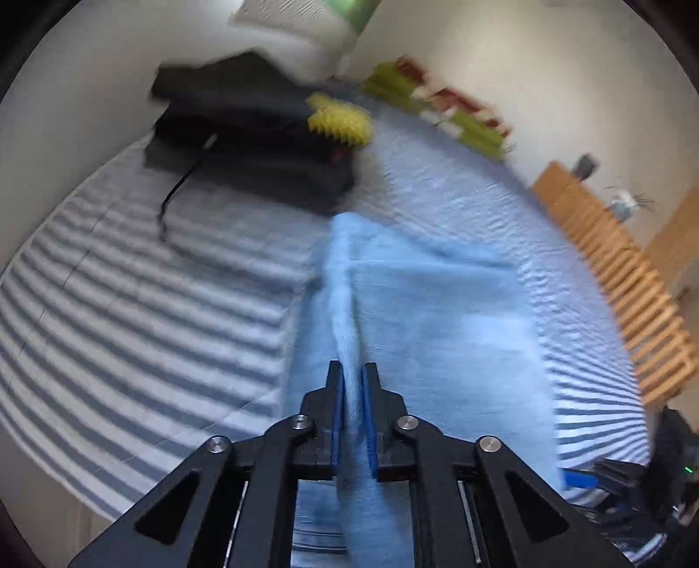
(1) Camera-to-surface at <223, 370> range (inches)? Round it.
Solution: 6 inches
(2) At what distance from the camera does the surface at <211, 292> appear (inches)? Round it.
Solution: 7 inches
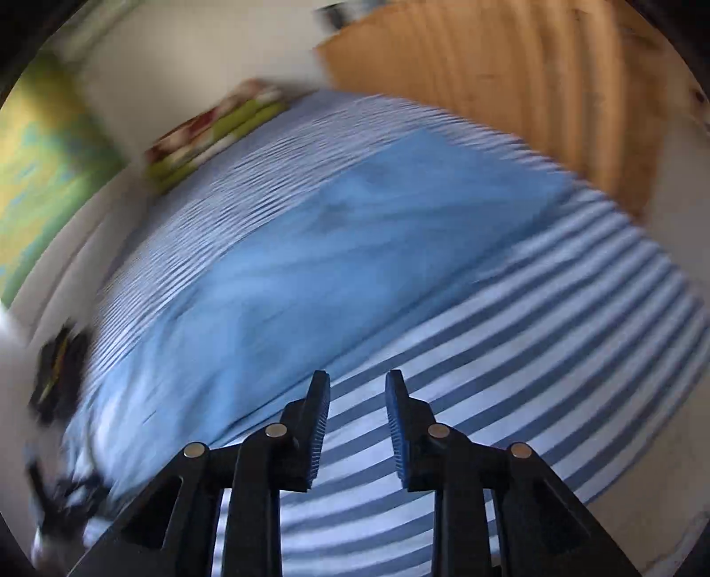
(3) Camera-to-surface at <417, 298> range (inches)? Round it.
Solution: 8 inches
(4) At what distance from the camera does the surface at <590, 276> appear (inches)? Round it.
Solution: 6 inches
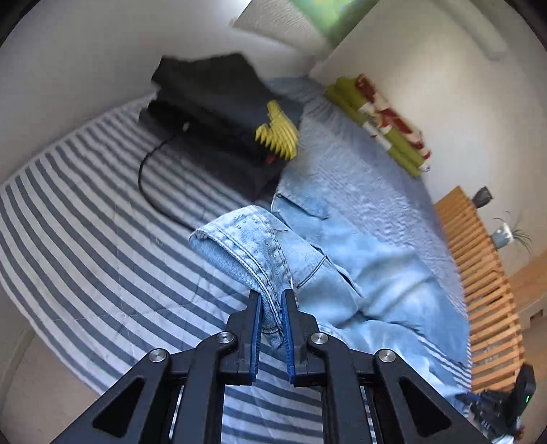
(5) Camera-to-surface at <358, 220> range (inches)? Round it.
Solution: 20 inches
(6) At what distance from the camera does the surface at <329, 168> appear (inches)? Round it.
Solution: 23 inches
